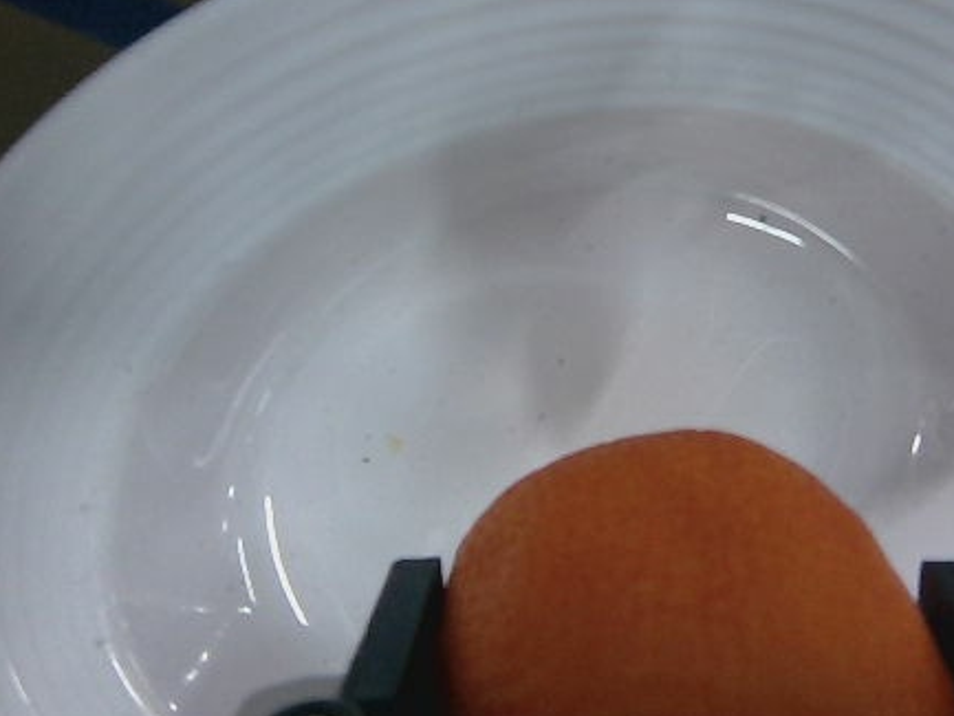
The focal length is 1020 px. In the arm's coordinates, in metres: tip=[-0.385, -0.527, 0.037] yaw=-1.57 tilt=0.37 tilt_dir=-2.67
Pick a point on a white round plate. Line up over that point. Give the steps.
White round plate: pixel (499, 186)
Going straight down, the gripper lands at: (621, 441)
Gap right in the picture: about -0.022 m
Gap up in the picture: about 0.065 m
Picture right, in the arm's axes = (cos(yaw), sin(yaw)) = (cos(-1.57), sin(-1.57)) = (0.001, -1.000)
Picture up, in the arm's axes = (-sin(yaw), cos(yaw)) = (1.000, 0.001)
Move = gap right * picture right + gap up * picture up = -0.022 * (0.001, -1.000) + 0.065 * (1.000, 0.001) = (0.065, 0.022) m
Target = tip + move = (-0.385, -0.527) + (0.065, 0.022) = (-0.320, -0.505) m
Distance to move = sqrt(0.065^2 + 0.022^2) = 0.069 m
Lined up already (within 0.02 m)? 0.069 >= 0.02, so no
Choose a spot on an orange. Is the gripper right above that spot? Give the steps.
Orange: pixel (666, 600)
Going straight down, the gripper lands at: (621, 441)
Gap right in the picture: about -0.008 m (measured parallel to the ground, though from here the point appears right of the landing spot)
Gap up in the picture: about 0.028 m (measured parallel to the ground, though from here the point appears below the landing spot)
Picture right, in the arm's axes = (cos(yaw), sin(yaw)) = (cos(-1.57), sin(-1.57)) = (0.001, -1.000)
Picture up, in the arm's axes = (-sin(yaw), cos(yaw)) = (1.000, 0.001)
Move = gap right * picture right + gap up * picture up = -0.008 * (0.001, -1.000) + 0.028 * (1.000, 0.001) = (0.028, 0.008) m
Target = tip + move = (-0.385, -0.527) + (0.028, 0.008) = (-0.357, -0.519) m
Distance to move = sqrt(0.028^2 + 0.008^2) = 0.029 m
Lined up (within 0.02 m)? 0.029 >= 0.02, so no
